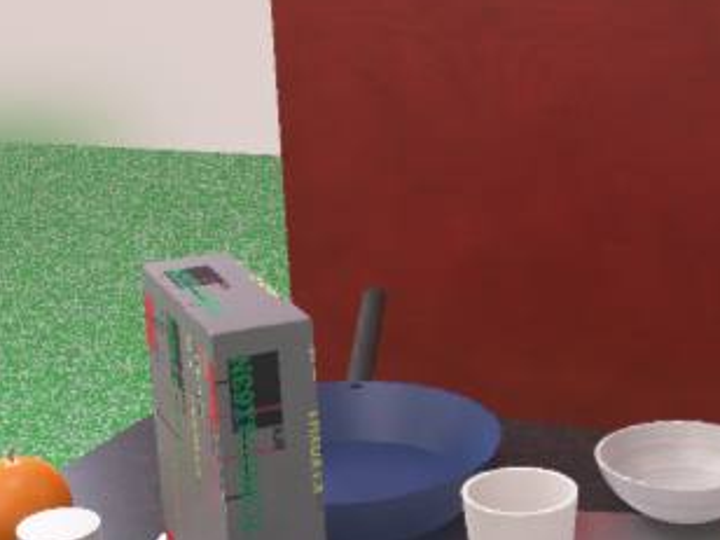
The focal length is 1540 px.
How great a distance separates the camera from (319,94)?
149.5 centimetres

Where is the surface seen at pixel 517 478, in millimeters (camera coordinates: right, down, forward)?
(96, 126, 940)

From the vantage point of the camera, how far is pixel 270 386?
2.712ft

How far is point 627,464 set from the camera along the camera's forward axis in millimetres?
1130

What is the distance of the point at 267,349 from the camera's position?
82.1 cm

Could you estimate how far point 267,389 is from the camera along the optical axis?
2.711ft

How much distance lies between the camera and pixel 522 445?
122.7cm

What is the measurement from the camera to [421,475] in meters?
1.169

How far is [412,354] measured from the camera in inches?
60.04
